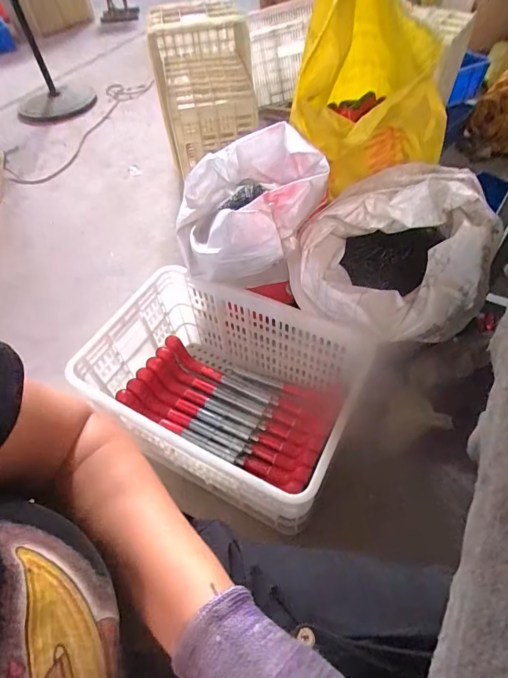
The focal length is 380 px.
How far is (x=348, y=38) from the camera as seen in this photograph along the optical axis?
810 millimetres

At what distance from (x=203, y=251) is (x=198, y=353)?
387mm

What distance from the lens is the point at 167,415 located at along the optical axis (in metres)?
0.929

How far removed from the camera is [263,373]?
3.359 ft

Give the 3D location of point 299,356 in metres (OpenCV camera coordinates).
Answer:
(0.109, 0.042, 0.905)

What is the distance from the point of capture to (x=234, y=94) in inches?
59.82

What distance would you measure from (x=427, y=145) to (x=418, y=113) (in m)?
0.111

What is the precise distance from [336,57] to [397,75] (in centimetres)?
37.6

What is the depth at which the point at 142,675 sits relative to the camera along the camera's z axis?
0.261m

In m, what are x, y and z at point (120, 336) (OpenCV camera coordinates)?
(-0.297, -0.006, 0.837)

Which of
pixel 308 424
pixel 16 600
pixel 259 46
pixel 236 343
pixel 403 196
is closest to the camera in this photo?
pixel 16 600

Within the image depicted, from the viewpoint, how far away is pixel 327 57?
76.4 cm

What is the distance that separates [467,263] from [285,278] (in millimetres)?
403

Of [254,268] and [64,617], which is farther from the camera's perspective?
[254,268]

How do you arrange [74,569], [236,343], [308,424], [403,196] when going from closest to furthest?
[74,569] < [403,196] < [308,424] < [236,343]

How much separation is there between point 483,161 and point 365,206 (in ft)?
4.450

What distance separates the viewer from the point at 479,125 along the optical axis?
1.728 m

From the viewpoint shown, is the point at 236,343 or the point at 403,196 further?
the point at 236,343

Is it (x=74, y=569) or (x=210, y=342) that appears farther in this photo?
(x=210, y=342)

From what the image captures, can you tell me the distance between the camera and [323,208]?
0.801 meters

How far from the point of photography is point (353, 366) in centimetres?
83.1

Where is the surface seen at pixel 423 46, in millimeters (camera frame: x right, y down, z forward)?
(305, -524, 677)

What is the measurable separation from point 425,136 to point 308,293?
407mm
